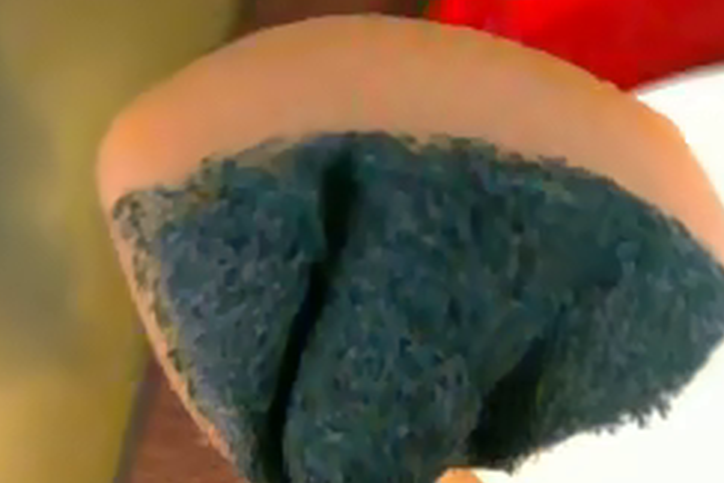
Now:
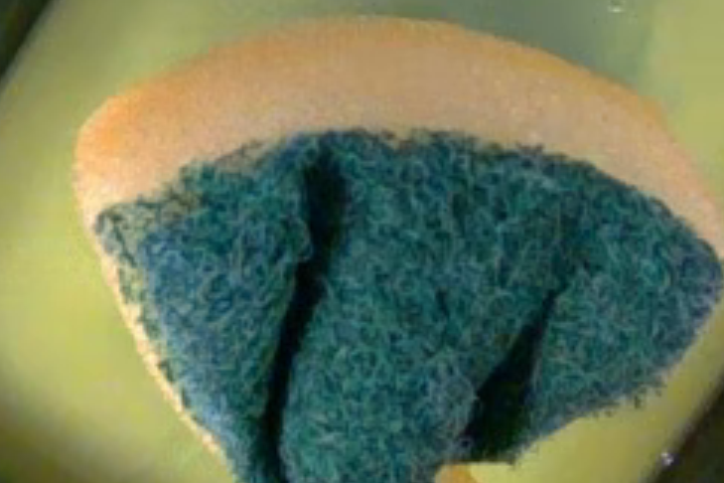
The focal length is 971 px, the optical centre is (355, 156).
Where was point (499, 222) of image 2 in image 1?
moved
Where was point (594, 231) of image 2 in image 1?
on the gripper
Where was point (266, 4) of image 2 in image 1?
out of view
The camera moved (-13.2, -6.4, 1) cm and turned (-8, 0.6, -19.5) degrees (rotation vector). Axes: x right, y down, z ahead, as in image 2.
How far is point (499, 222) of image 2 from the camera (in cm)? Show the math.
In image 1: it moved, so can't triangulate
Depth by eye ≈ 7.2 cm
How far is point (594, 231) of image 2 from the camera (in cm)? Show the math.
In image 1: it moves with the camera, so can't triangulate
Depth by eye ≈ 7.4 cm
